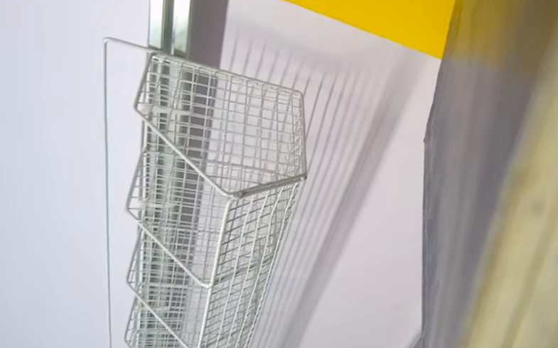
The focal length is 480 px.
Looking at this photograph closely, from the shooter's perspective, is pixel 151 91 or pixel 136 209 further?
pixel 136 209

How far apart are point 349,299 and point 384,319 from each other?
74mm

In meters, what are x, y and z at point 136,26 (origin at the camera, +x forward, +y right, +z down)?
(0.456, -0.106, -0.112)

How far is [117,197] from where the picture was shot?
0.593 meters

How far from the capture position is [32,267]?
0.703 metres

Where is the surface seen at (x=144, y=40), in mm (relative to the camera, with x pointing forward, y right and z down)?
(461, -101, -103)

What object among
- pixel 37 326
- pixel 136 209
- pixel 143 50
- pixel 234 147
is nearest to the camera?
pixel 143 50

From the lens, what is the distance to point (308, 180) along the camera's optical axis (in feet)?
1.937

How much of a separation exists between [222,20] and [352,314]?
1.528ft

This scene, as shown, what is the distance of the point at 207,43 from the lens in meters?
0.476

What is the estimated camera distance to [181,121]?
0.512 metres

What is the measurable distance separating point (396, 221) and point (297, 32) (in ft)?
0.858

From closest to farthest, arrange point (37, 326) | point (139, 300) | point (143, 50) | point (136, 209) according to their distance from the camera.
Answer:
point (143, 50) → point (136, 209) → point (139, 300) → point (37, 326)

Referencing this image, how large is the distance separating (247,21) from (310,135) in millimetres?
132

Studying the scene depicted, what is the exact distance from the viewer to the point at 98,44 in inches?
18.64

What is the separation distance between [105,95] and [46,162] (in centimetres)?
12.2

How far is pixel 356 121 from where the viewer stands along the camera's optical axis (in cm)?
52.2

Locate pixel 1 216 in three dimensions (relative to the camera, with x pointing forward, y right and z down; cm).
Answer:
(64.7, -28.0, 4.6)

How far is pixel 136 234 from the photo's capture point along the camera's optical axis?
0.623m

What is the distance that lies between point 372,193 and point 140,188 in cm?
24.6

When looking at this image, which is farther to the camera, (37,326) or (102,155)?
(37,326)

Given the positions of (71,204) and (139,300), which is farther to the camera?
(139,300)

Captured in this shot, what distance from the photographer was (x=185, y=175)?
1.789ft
